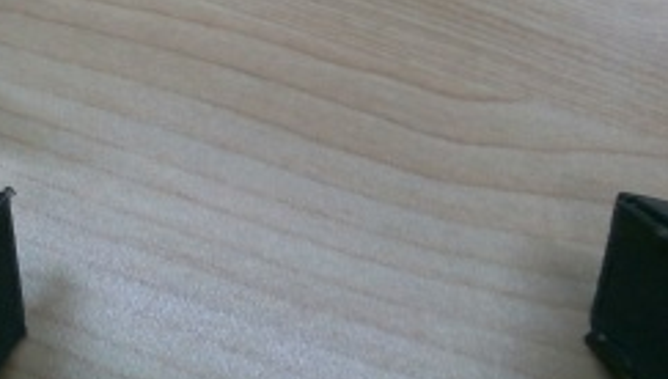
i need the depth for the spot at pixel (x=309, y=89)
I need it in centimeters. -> 11.7 centimeters
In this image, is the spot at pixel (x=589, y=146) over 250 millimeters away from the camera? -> no
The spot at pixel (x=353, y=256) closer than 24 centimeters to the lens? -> yes
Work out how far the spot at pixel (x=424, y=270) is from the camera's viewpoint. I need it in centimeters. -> 10.3 centimeters
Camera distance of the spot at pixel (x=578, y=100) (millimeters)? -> 123 millimeters
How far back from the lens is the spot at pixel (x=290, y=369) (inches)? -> 3.7 inches
